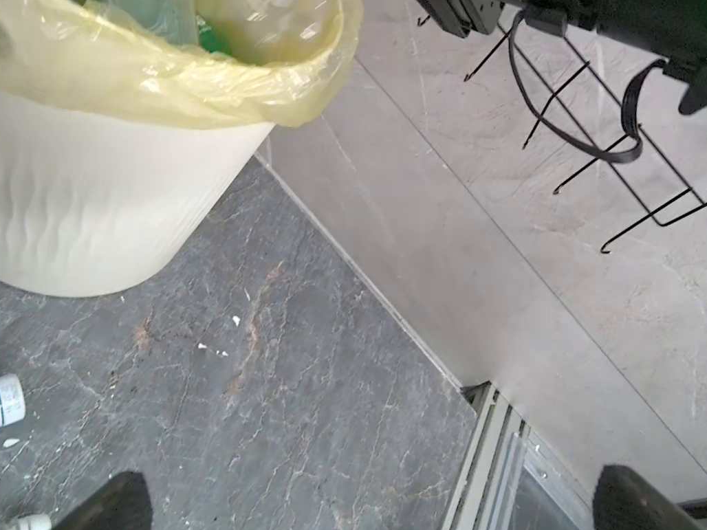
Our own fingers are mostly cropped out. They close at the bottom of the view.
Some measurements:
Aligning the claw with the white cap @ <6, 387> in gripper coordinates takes 259 mm left and 149 mm down.
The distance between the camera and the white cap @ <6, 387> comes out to 327 mm.
